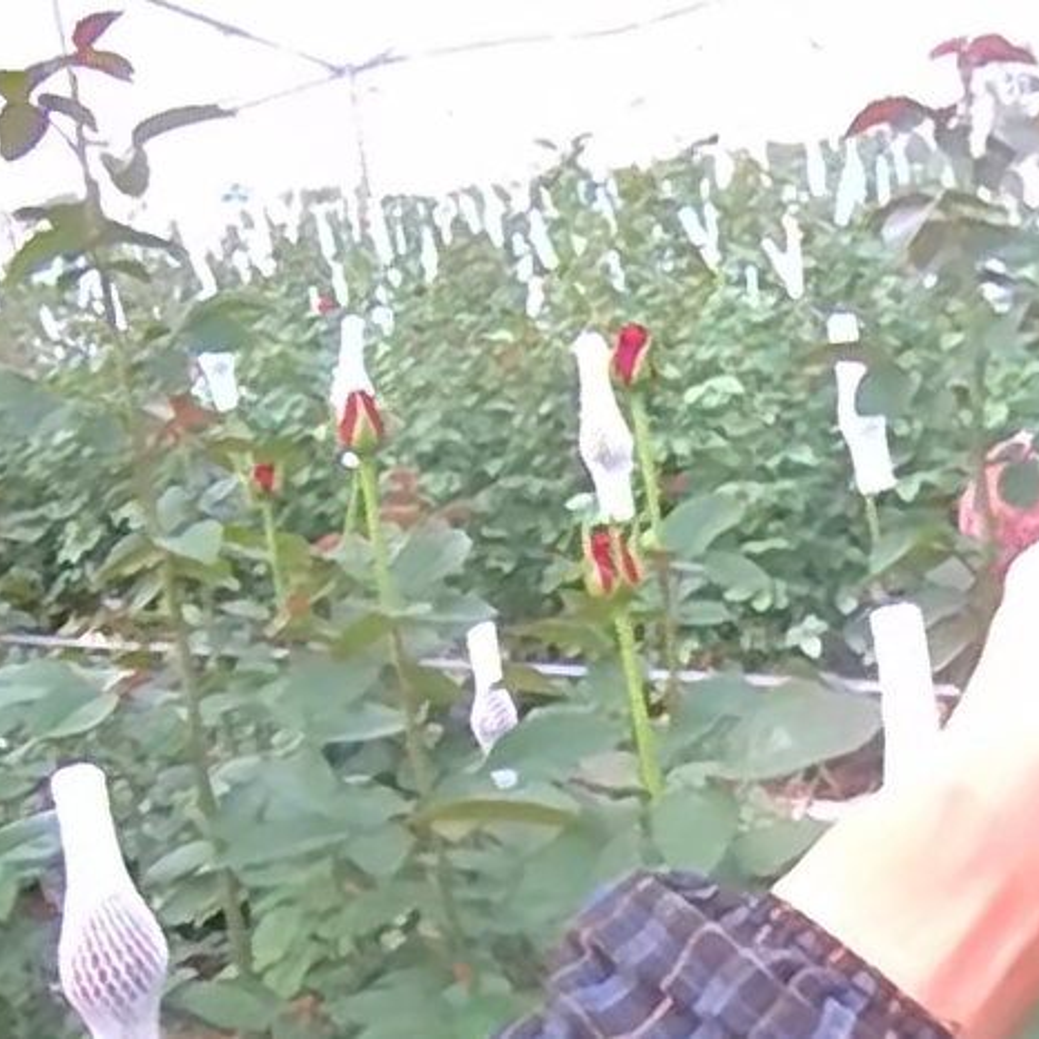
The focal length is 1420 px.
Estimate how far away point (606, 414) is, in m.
0.76
